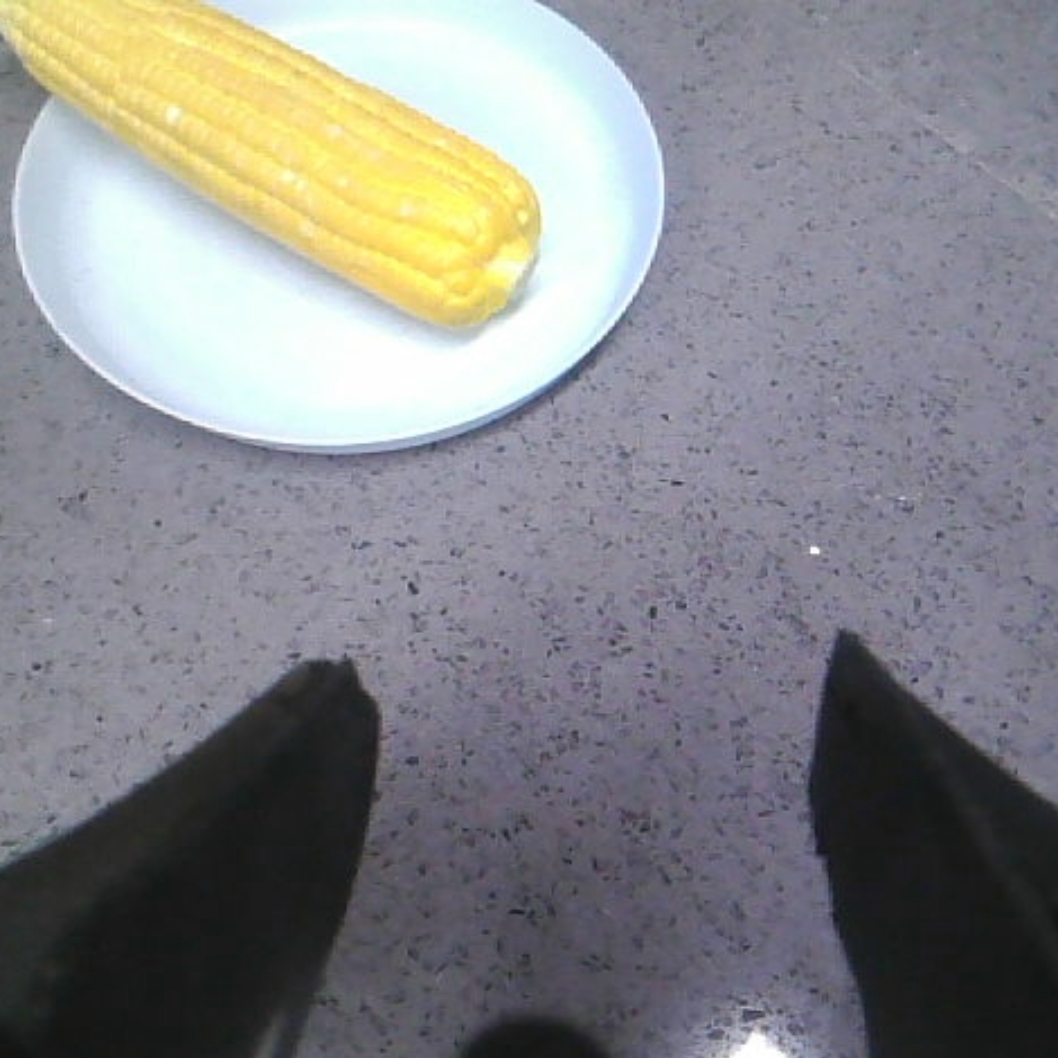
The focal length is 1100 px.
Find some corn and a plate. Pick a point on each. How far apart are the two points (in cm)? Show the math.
Corn: at (314, 156), depth ~ 28.8 cm
Plate: at (187, 309), depth ~ 31.7 cm
Gap across the image ~ 5.6 cm
Depth gap = 31.7 - 28.8 = 2.9 cm
Total distance = sqrt(gap across the image**2 + depth gap**2) = sqrt(5.6**2 + 2.9**2) = 6.3 cm
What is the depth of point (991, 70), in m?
0.388
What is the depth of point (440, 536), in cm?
29.1
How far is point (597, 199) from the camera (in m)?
0.342
